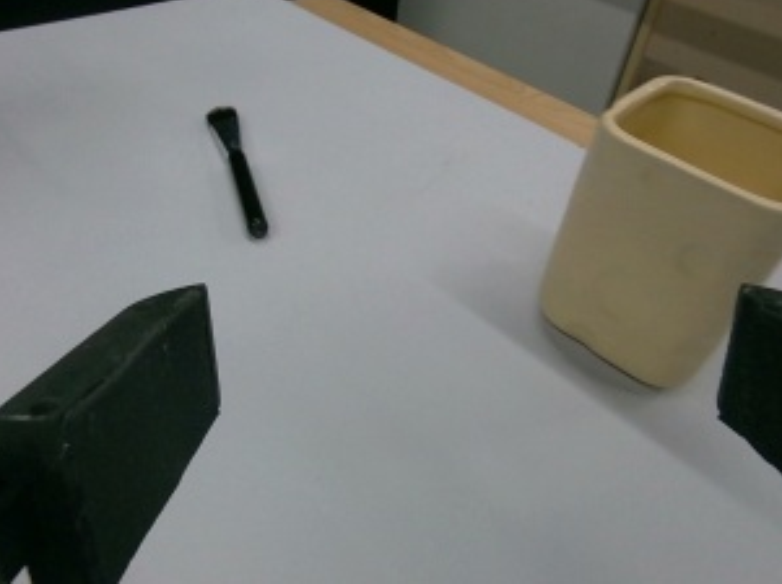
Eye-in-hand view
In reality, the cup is 3.0 inches wide.
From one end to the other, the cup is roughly 5.0 inches.
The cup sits 10.2 inches from the camera.
